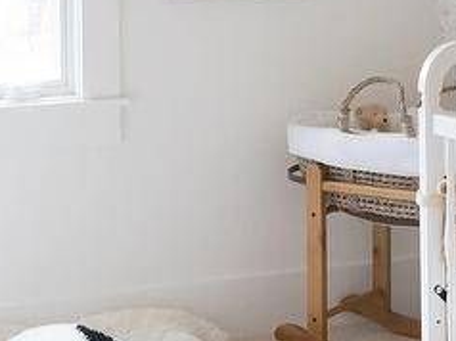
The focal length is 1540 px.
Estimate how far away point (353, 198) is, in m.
3.840
